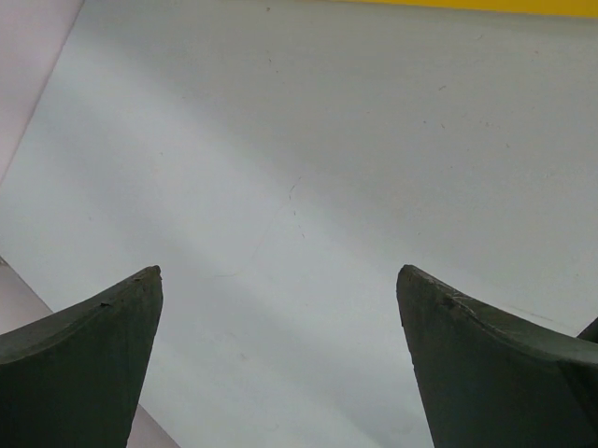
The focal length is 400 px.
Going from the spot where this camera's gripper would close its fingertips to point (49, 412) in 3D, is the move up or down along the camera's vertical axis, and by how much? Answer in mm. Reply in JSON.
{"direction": "down", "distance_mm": 17}

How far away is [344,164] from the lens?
1.441 ft

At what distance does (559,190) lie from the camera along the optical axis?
382mm

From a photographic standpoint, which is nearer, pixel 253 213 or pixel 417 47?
pixel 417 47

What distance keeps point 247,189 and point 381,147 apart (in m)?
0.161

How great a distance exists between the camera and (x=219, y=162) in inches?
19.09

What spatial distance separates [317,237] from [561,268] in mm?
238

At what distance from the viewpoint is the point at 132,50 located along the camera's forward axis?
51.0 centimetres

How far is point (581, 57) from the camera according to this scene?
0.369 m

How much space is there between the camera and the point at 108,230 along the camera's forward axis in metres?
0.544

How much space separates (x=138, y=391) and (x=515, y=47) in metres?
0.423

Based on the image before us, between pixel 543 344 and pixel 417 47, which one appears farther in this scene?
pixel 417 47

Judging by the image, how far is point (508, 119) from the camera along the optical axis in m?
0.389

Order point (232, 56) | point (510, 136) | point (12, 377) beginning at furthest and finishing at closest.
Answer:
point (232, 56), point (510, 136), point (12, 377)

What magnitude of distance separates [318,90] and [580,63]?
0.798ft

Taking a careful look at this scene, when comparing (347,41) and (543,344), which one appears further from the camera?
(347,41)

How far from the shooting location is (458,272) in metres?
0.414

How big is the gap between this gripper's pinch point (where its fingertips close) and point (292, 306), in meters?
0.331

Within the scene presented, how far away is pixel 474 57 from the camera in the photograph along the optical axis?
0.394 m

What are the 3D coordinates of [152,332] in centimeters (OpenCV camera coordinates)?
(-5.1, 3.8, 13.7)

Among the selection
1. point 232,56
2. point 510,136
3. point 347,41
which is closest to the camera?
point 510,136

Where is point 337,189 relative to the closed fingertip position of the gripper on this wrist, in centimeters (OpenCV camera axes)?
(5.0, -5.8, 29.5)

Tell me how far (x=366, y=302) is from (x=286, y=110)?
23.2cm

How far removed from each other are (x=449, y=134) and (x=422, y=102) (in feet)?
0.141

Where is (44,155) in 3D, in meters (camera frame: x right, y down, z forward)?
(-0.372, -0.100, 0.568)

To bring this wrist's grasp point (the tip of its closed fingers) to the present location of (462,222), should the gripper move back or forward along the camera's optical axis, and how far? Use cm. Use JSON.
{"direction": "forward", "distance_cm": 25.9}

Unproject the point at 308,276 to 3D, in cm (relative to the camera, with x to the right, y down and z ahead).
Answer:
(1.1, 6.0, 46.2)
